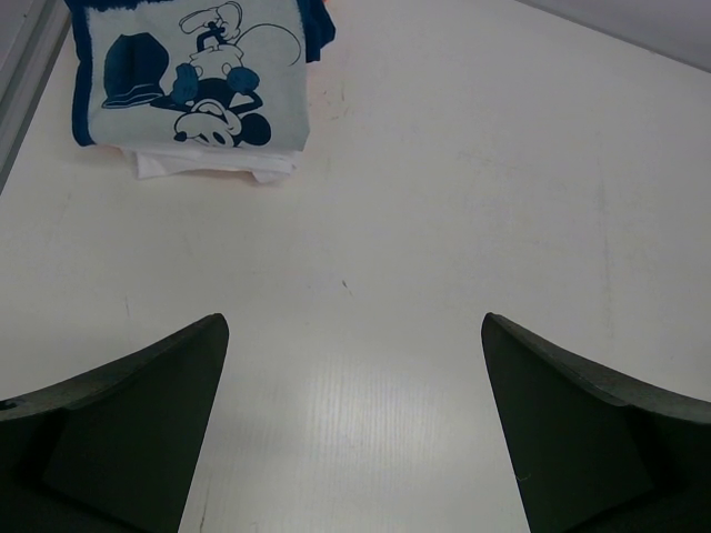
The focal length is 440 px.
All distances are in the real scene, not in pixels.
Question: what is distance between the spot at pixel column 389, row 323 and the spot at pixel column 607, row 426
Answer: 32.9 cm

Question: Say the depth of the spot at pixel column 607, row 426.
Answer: 7.6 cm

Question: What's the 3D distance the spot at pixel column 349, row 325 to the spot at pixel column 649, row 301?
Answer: 36.1 cm

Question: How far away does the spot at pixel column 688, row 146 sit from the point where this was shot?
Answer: 59.0 cm

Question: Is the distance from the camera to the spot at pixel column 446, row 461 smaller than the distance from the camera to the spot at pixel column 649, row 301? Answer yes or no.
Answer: yes

